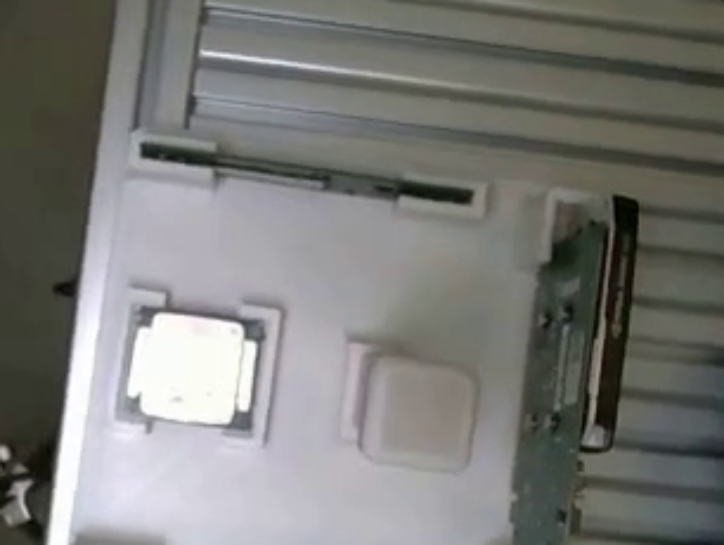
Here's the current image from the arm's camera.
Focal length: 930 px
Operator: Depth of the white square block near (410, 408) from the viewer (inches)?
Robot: 9.6
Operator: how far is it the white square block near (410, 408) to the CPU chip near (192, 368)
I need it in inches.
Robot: 5.8
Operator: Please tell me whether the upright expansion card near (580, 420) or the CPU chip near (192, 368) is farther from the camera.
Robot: CPU chip
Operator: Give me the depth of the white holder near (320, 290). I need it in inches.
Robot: 15.2
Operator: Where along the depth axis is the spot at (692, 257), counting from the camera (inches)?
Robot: 16.4
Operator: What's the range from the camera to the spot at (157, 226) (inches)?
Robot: 15.1
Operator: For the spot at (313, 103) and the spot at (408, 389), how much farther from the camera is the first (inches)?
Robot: 6.4
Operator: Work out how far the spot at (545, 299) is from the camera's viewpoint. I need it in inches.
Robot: 14.8
